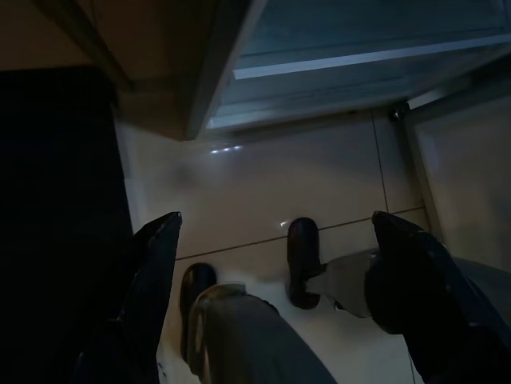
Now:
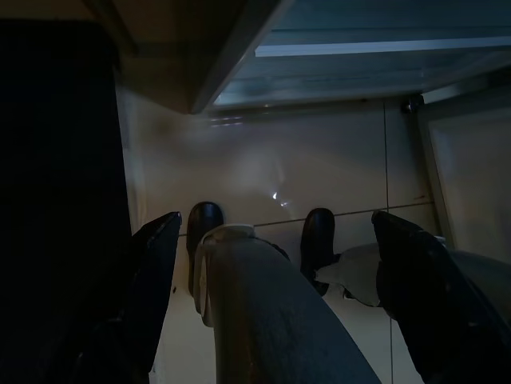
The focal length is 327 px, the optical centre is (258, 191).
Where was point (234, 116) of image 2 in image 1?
[228, 139]
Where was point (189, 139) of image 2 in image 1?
[187, 165]
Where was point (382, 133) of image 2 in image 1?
[373, 142]
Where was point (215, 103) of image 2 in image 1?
[208, 128]
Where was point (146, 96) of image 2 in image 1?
[143, 128]
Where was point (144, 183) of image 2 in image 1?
[147, 211]
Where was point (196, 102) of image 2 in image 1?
[190, 128]
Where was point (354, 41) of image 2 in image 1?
[329, 56]
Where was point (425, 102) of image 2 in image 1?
[411, 108]
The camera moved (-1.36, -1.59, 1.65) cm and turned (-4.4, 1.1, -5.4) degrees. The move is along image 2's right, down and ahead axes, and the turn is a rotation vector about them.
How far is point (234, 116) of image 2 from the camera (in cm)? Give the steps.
Same point in image 1: (228, 139)
Lens distortion: small
With the camera's turn undone = (228, 139) rotated by (4.4, -1.1, 5.4) degrees = (227, 110)
Disparity in x = 227 - 234 = -7 px, too small to triangulate
Estimated depth: about 64.0 cm
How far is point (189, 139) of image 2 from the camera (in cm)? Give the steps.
Same point in image 1: (187, 165)
Lens distortion: small
With the camera's turn undone = (187, 165) rotated by (4.4, -1.1, 5.4) degrees = (184, 132)
Disparity in y = 132 - 139 = -7 px, too small to triangulate
Estimated depth: about 62.1 cm
